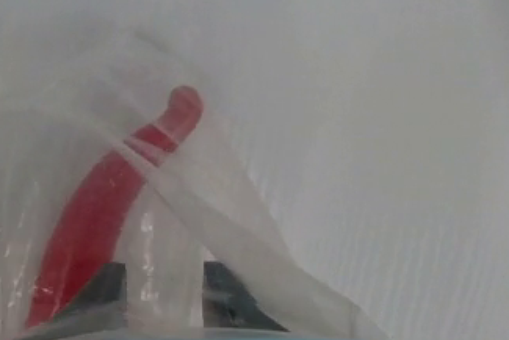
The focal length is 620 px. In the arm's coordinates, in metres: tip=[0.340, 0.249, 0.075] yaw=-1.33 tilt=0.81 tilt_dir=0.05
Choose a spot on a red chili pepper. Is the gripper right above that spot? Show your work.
Red chili pepper: at (86, 234)
Going straight down, the gripper lands at: (130, 240)
Offset right in the image ≈ -0.014 m
Offset up in the image ≈ 0.002 m
Image right, in the arm's axes = (cos(yaw), sin(yaw)) = (cos(-1.33), sin(-1.33)) = (0.238, -0.971)
Image up, in the arm's axes = (-sin(yaw), cos(yaw)) = (0.971, 0.238)
Move = offset right · image right + offset up · image up = -0.014 · (0.238, -0.971) + 0.002 · (0.971, 0.238) = (-0.001, 0.014) m
Goal = tip + move = (0.340, 0.249) + (-0.001, 0.014) = (0.339, 0.263) m
Length of the move = √((-0.001)² + 0.014²) = 0.014 m
Lined up (within 0.02 m)? 0.014 < 0.02, so yes
